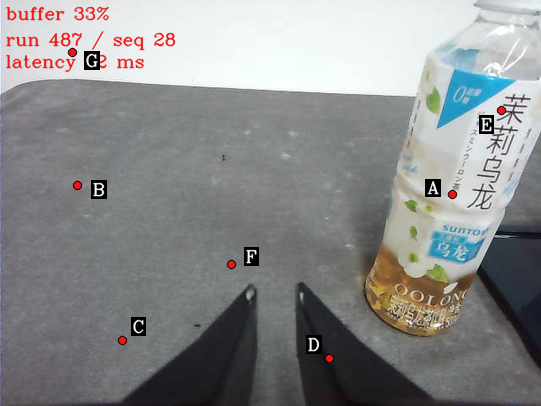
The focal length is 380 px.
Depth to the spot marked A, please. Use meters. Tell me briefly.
Approximately 0.198 m.
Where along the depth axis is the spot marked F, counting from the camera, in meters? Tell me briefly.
About 0.309 m from the camera.
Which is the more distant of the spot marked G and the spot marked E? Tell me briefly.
the spot marked G
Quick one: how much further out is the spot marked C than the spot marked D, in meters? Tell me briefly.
Approximately 0.164 m.
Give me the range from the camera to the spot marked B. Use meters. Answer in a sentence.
I'd say 0.393 m.
